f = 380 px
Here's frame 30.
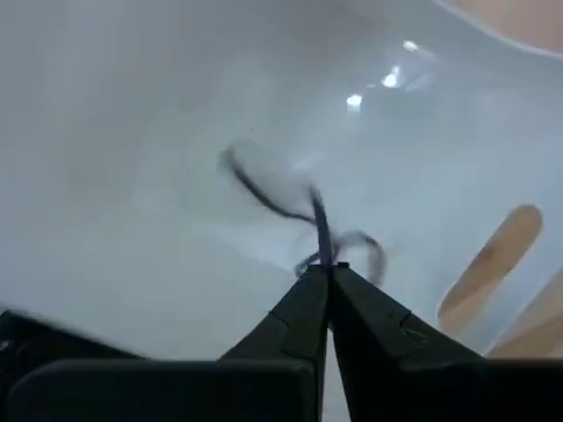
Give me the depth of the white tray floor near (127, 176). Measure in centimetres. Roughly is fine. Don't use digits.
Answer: Nineteen centimetres.
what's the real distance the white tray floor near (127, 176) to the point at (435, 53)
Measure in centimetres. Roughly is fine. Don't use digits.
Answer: Fifteen centimetres.
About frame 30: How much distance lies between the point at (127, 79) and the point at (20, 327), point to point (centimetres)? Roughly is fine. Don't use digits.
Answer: Thirteen centimetres.
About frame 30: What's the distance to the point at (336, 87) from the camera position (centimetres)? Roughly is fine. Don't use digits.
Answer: Seventeen centimetres.
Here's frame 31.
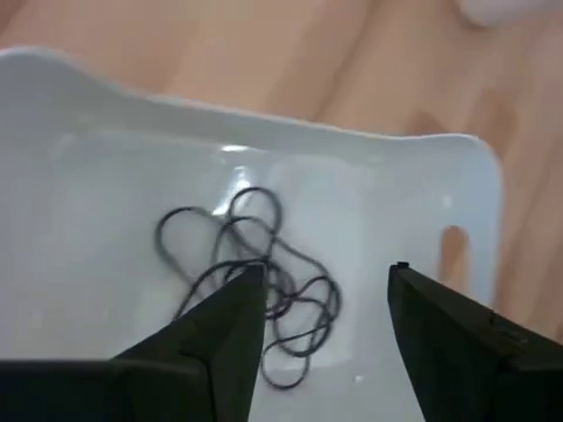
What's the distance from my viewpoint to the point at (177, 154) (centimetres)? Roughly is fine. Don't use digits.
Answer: Nineteen centimetres.
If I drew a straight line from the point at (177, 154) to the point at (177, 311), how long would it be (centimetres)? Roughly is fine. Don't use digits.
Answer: Eight centimetres.
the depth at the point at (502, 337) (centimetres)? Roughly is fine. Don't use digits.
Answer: Six centimetres.
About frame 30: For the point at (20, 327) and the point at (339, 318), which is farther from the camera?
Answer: The point at (20, 327).
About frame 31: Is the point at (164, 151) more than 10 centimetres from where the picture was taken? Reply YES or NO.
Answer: YES.
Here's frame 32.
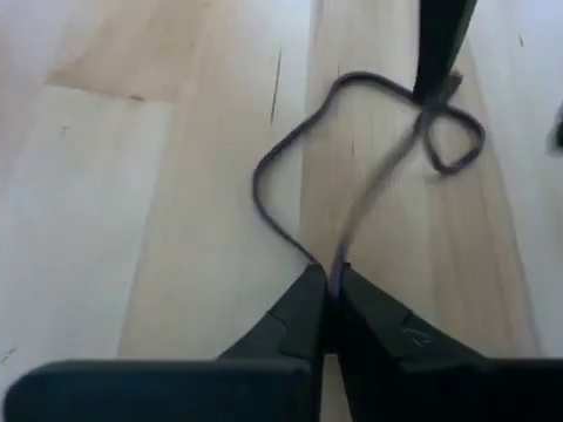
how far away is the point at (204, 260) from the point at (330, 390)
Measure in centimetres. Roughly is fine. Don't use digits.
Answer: Five centimetres.
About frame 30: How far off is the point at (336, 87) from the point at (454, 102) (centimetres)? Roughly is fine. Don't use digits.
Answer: Five centimetres.
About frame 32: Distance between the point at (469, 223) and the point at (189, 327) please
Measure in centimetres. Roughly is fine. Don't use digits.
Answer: Ten centimetres.
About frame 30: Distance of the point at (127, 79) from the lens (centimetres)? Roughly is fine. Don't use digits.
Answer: Seventeen centimetres.
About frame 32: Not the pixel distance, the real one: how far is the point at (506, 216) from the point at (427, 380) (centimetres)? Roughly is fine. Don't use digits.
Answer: Eleven centimetres.
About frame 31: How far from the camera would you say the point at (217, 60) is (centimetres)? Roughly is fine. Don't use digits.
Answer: Twenty centimetres.
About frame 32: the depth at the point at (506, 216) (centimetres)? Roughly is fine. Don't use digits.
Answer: Thirteen centimetres.
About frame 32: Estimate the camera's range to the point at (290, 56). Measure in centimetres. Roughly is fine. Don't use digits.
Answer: Fifteen centimetres.
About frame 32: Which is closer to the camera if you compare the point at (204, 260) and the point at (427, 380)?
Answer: The point at (427, 380).
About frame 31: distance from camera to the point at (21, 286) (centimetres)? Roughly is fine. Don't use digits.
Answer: Seventeen centimetres.
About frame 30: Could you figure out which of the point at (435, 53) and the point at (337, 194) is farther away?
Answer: The point at (337, 194).
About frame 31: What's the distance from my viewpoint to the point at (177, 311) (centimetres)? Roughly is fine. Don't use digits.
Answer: Nineteen centimetres.
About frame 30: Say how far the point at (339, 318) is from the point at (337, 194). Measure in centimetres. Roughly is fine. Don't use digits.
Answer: Eleven centimetres.
